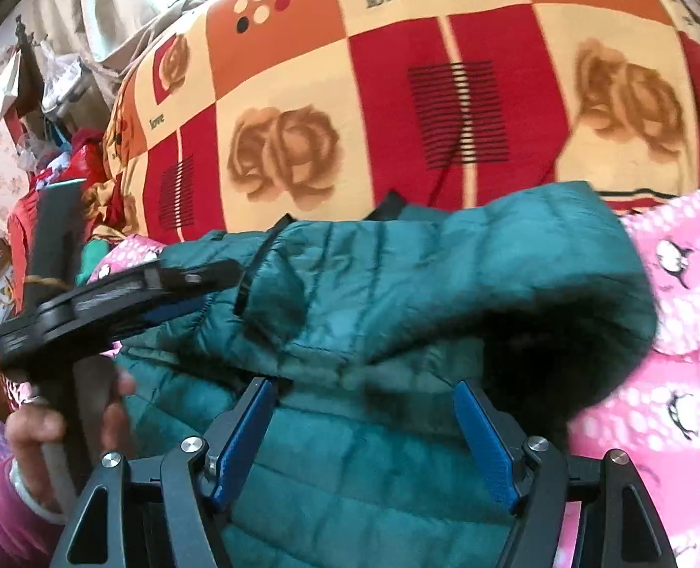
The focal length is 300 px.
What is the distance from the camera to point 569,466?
5.7 cm

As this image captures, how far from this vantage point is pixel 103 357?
0.134 meters

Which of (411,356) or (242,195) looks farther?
(242,195)

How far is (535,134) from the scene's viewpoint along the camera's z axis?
27.7 cm

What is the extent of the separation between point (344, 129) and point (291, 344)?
0.294m

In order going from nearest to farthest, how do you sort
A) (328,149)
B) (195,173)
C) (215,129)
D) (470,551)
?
(470,551) < (328,149) < (215,129) < (195,173)

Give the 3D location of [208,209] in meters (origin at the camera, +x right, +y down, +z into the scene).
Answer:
(-0.251, -0.134, 0.489)

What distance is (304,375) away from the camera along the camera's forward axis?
0.684 ft

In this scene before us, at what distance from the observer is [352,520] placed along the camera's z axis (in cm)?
13.2

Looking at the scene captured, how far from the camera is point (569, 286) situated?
0.097m

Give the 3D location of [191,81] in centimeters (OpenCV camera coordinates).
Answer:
(-30.2, -39.1, 42.7)

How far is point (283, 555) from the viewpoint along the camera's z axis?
120 mm

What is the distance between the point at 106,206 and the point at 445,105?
0.791 m

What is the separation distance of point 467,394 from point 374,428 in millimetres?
97

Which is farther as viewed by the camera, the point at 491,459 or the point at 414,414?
the point at 414,414

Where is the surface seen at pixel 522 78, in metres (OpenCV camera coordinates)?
(0.203, -0.251, 0.259)

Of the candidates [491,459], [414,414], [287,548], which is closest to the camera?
[491,459]

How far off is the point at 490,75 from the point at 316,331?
35.2 cm

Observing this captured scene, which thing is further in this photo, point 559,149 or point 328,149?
point 328,149

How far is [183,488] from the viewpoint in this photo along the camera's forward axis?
0.052 metres

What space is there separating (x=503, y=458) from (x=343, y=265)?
0.190 metres

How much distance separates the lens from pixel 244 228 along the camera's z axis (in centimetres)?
46.4

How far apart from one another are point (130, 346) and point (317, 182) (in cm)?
31.9
